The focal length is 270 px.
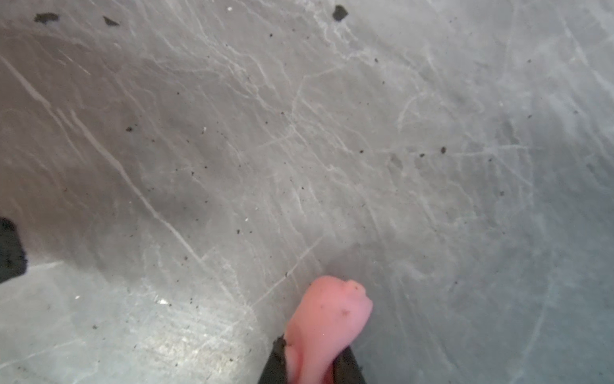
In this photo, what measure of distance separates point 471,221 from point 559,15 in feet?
0.315

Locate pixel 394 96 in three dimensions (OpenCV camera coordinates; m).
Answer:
(0.038, -0.039, 0.118)

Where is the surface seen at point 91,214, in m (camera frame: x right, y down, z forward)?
(-0.092, 0.009, 0.115)

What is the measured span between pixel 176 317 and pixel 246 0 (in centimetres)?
13.2

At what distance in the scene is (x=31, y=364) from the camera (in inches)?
4.33

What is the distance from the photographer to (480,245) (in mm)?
111

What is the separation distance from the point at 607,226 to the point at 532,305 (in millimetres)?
45

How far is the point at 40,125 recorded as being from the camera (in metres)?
0.119

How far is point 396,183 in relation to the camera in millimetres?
114

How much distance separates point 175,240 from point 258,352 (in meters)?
0.056

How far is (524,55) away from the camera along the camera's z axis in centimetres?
11.8

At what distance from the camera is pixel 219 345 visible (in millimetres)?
109

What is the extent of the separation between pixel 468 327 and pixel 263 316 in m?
0.085

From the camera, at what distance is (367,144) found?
0.116m

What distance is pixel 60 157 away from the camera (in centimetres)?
11.8

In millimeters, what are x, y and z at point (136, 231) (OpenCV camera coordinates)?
(-72, 16, 114)

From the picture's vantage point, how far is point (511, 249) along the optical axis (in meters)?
0.110

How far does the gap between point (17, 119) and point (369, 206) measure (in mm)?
158
